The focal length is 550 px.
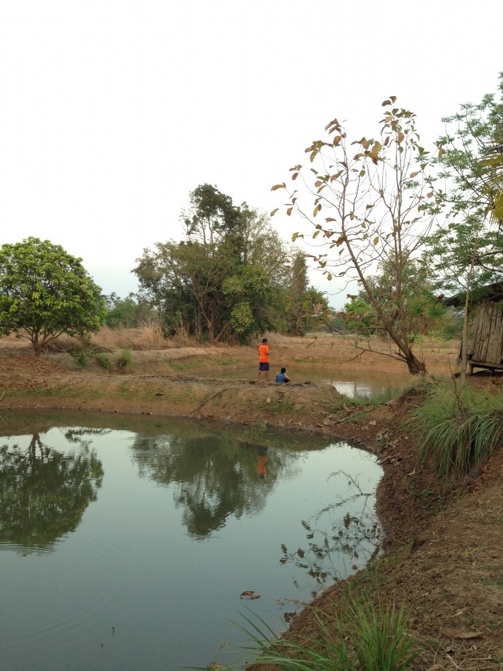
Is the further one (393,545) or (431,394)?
(431,394)

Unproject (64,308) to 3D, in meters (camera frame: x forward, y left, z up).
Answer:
(16.45, 5.60, 0.81)

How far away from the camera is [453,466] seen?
6.49m

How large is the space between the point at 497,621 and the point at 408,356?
5815mm

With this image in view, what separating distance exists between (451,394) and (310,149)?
3615 mm

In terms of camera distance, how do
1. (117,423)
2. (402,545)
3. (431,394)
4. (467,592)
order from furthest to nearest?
1. (117,423)
2. (431,394)
3. (402,545)
4. (467,592)

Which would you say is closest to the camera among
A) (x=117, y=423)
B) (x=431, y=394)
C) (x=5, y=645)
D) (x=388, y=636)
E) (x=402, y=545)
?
(x=388, y=636)

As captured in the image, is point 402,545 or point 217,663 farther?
point 402,545

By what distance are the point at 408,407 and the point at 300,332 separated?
26947mm

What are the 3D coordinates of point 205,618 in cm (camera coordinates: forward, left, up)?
(439, 37, -225)

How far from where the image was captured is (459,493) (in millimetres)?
6000

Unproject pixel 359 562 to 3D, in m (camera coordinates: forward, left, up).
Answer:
(5.47, -1.08, -2.26)

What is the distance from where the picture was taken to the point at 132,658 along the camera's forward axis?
3.83 metres

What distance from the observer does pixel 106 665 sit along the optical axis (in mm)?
3740

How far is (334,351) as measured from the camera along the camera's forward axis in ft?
90.7

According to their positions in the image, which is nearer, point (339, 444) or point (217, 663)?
point (217, 663)

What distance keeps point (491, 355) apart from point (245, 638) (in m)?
6.05

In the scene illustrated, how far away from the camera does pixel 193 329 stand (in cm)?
2995

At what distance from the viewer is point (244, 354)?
92.4 ft

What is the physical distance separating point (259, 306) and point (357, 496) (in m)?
21.8

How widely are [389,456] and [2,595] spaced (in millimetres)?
6499

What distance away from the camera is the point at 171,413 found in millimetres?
14148

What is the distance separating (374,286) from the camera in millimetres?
8227
